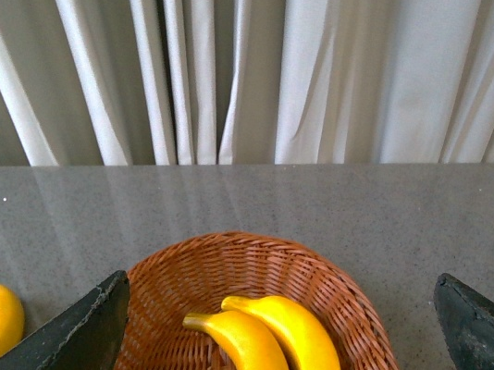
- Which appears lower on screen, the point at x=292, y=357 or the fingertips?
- The point at x=292, y=357
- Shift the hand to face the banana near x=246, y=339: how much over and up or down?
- Left: 1.2 centimeters, down: 16.7 centimeters
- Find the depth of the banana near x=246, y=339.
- Roughly 28.5 centimeters
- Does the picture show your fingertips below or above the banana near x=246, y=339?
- Above
